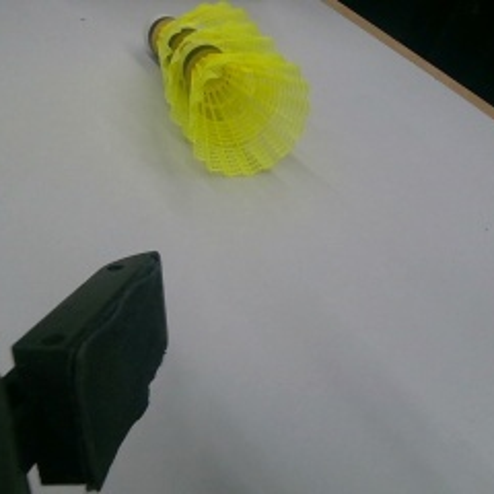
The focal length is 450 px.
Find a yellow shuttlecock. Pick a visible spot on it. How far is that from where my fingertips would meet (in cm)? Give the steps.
Where the fingertips would meet: pixel (337, 272), depth ≈ 11.2 cm
Yellow shuttlecock: pixel (233, 87), depth ≈ 23.3 cm
Ahead = object depth − fingertip depth = 23.3 − 11.2 = 12.1 cm
Right of the fingertips ≈ -4.4 cm
Down from the fingertips ≈ -8.9 cm
Straight-line distance = √(ahead² + right² + down²) = √(12.1² + (-4.4)² + (-8.9)²) = 15.7 cm
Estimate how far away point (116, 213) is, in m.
0.190
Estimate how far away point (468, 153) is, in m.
0.352
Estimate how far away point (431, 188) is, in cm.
29.5
